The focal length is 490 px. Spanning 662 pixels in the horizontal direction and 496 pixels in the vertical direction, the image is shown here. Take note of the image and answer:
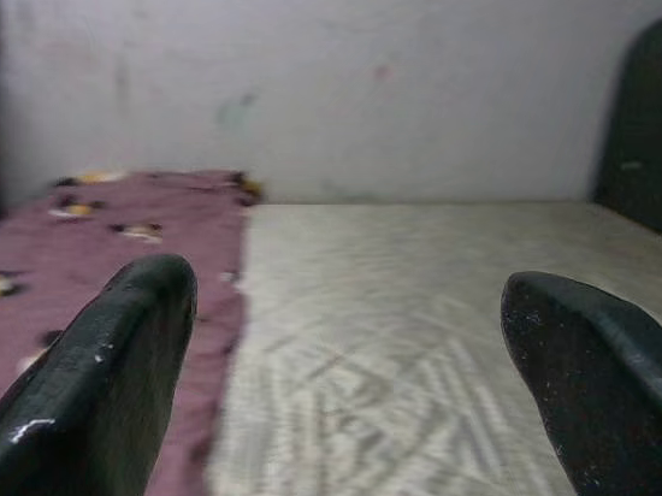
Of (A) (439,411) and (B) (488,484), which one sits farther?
(A) (439,411)

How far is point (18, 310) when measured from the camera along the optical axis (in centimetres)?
85.6

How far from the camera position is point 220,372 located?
0.720 metres

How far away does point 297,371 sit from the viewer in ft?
2.451

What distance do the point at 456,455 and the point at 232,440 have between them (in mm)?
280

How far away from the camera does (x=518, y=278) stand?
99 mm

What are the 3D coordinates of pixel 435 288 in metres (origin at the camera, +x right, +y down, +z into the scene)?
(0.213, 0.083, 1.012)

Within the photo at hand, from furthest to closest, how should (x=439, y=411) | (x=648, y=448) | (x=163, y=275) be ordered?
(x=439, y=411), (x=163, y=275), (x=648, y=448)

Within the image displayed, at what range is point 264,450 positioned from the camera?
1.970ft

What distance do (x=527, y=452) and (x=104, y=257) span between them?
88.0 cm

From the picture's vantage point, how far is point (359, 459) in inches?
23.41

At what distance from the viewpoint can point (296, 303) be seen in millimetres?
930

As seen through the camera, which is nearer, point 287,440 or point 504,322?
point 504,322

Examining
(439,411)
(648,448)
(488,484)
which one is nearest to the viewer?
(648,448)

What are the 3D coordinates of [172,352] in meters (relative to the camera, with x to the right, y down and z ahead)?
(-0.029, 0.019, 0.089)

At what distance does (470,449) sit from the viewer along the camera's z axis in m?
0.615

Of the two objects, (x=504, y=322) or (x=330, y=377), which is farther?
(x=330, y=377)

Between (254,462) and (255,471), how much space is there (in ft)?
0.041

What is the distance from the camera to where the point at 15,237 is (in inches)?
43.48

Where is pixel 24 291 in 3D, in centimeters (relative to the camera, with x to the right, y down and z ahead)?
(-58.2, 8.3, 91.0)

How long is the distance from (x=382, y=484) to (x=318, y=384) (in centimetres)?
18.9

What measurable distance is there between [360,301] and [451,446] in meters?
0.374

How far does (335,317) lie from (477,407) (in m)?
0.303
